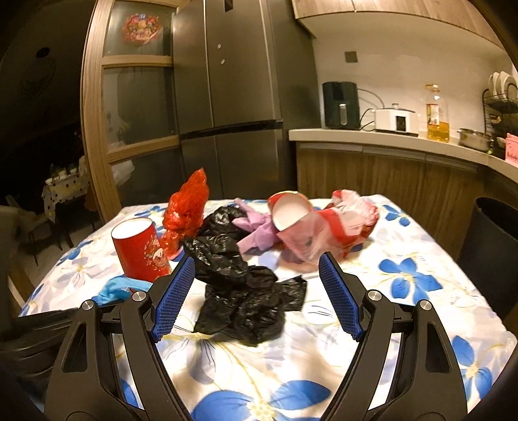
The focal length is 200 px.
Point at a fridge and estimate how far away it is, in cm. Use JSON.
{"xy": [227, 97], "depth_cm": 84.4}
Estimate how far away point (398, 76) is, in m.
0.819
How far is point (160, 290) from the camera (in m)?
0.079
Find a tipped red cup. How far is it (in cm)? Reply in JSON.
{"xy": [290, 210], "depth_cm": 25.3}
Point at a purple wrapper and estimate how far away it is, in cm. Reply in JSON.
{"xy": [256, 227], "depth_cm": 26.4}
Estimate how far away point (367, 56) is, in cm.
88.0
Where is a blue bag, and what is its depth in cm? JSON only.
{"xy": [117, 287], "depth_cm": 14.3}
